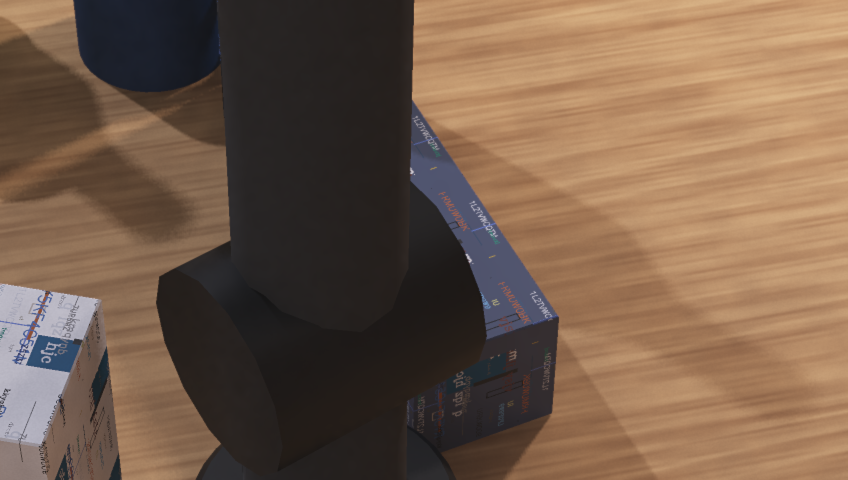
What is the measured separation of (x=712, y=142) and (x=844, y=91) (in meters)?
0.083

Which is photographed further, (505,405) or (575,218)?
(575,218)

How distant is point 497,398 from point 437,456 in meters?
0.051

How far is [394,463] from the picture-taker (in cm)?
108.5

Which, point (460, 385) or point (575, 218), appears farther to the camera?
point (575, 218)

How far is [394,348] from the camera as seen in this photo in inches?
39.92

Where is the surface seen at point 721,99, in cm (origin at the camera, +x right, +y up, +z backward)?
(15.7, 7.4, -136.8)

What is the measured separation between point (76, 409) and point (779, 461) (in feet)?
1.253

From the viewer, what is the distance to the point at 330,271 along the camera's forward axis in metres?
0.976

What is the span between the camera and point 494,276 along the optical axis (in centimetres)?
118.3

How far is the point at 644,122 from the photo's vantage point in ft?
4.446

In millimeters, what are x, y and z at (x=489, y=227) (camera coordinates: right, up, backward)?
(30, 6, -1204)

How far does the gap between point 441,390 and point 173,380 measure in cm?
14.1

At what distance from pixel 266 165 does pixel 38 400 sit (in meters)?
0.118

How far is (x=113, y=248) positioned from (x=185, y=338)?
25.6 cm

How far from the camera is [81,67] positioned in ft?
4.526

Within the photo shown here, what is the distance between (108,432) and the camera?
3.311 ft

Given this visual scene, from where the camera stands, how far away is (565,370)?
1235 millimetres

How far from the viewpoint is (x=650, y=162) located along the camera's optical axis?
4.378 feet

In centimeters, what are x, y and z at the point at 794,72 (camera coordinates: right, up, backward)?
(19.8, 9.0, -138.4)
